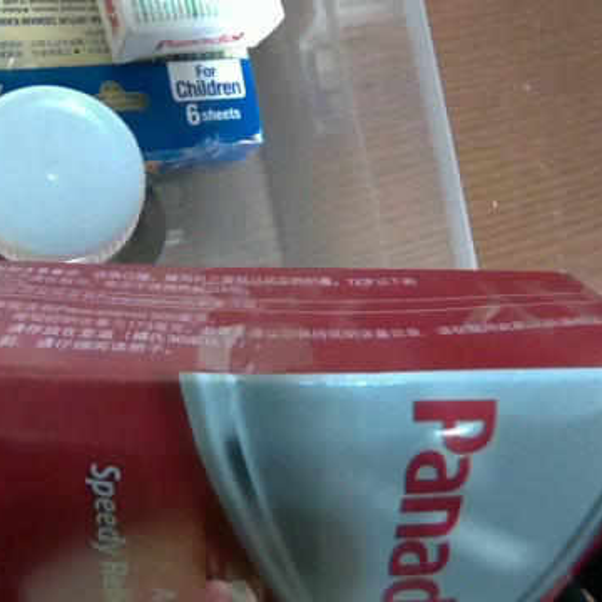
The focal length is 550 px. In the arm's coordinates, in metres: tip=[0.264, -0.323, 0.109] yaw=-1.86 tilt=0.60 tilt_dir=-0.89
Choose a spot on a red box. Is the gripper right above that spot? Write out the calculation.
Red box: at (184, 433)
Going straight down, the gripper lands at: (244, 494)
Error right in the image ≈ -0.022 m
Error up in the image ≈ 0.020 m
Image right, in the arm's axes = (cos(yaw), sin(yaw)) = (cos(-1.86), sin(-1.86)) = (-0.285, -0.958)
Image up, in the arm's axes = (-sin(yaw), cos(yaw)) = (0.958, -0.285)
Move = error right * image right + error up * image up = -0.022 * (-0.285, -0.958) + 0.020 * (0.958, -0.285) = (0.025, 0.015) m
Target = tip + move = (0.264, -0.323) + (0.025, 0.015) = (0.289, -0.308) m
Distance to move = sqrt(0.025^2 + 0.015^2) = 0.029 m
Lined up (within 0.02 m)? 0.029 >= 0.02, so no
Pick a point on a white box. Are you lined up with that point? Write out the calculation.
White box: at (154, 27)
Going straight down, the gripper lands at: (244, 494)
Error right in the image ≈ -0.006 m
Error up in the image ≈ 0.114 m
Image right, in the arm's axes = (cos(yaw), sin(yaw)) = (cos(-1.86), sin(-1.86)) = (-0.285, -0.958)
Image up, in the arm's axes = (-sin(yaw), cos(yaw)) = (0.958, -0.285)
Move = error right * image right + error up * image up = -0.006 * (-0.285, -0.958) + 0.114 * (0.958, -0.285) = (0.111, -0.027) m
Target = tip + move = (0.264, -0.323) + (0.111, -0.027) = (0.375, -0.350) m
Distance to move = sqrt(0.111^2 + (-0.027)^2) = 0.114 m
Lined up (within 0.02 m)? 0.114 >= 0.02, so no
